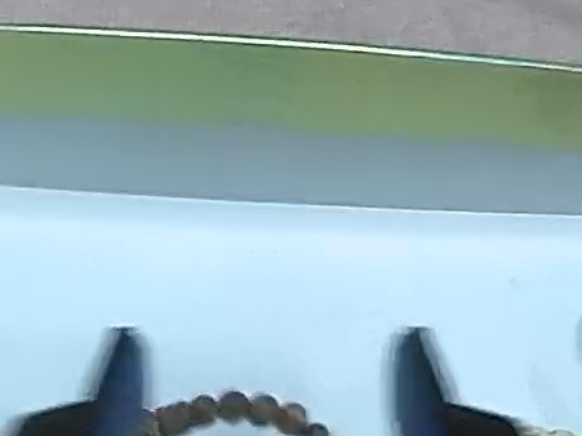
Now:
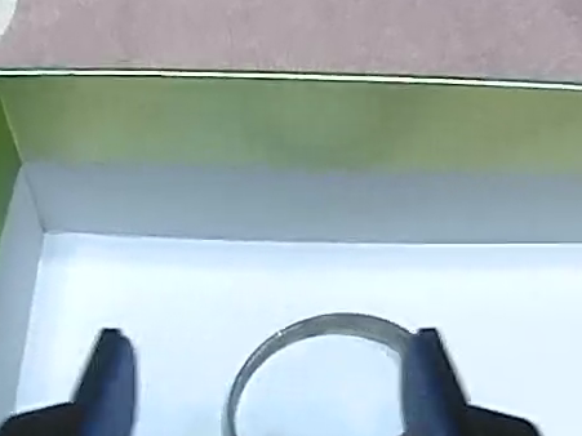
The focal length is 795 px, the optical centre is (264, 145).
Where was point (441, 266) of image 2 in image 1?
[253, 224]
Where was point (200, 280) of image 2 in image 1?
[12, 227]
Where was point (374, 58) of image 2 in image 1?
[218, 11]
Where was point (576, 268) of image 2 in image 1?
[396, 235]
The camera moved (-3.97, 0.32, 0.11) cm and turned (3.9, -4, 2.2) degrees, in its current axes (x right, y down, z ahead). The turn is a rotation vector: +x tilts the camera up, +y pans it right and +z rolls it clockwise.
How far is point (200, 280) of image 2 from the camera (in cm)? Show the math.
Match in image 1: (12, 227)
Lens distortion: too large to triangulate
Estimated depth ≈ 23.0 cm
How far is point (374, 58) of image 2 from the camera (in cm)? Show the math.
Match in image 1: (218, 11)
Lens distortion: small
Without the rotation = (218, 11) rotated by (-3.9, 4, -2.2) degrees = (270, 67)
Disparity in x = 270 − 374 = -104 px
Pixels from centre = 270 − 264 = 6 px
Depth = (focal length × move right − pixels from centre × move ahead) ÷ disparity = (795 × (-3.97) − 6 × 0.11) ÷ (-104) = (-3156.15 − 0.66) ÷ (-104) = -3156.81 ÷ (-104) = 30.4 cm
